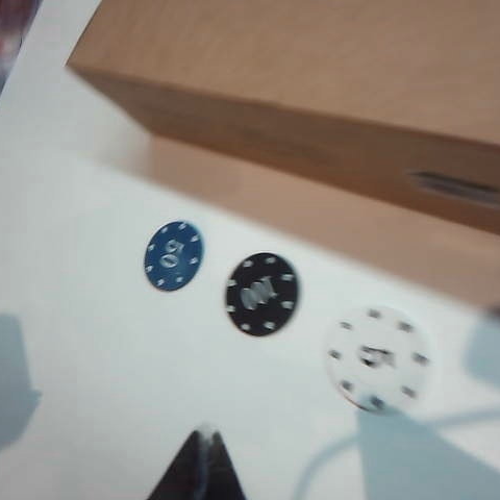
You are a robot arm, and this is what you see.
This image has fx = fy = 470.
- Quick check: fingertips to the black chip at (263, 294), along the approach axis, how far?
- 0.112 m
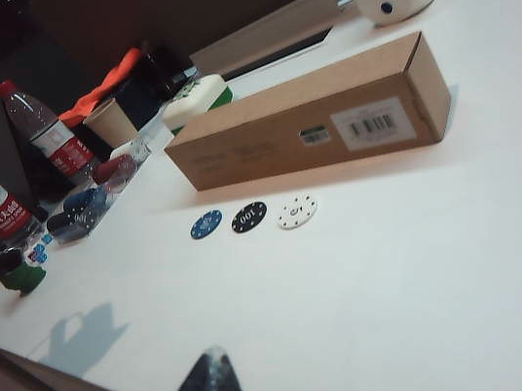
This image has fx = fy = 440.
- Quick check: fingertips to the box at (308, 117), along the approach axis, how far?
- 0.293 m
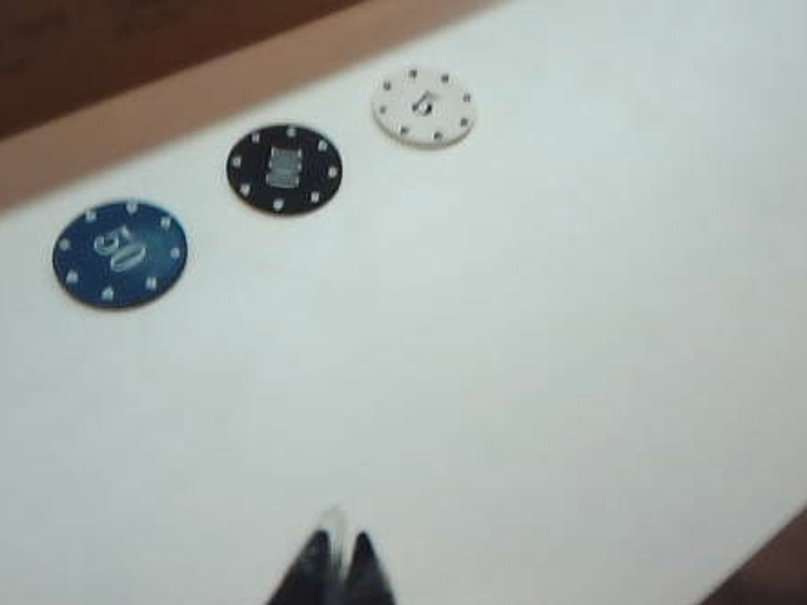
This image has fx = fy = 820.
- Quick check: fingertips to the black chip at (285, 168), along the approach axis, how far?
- 0.193 m
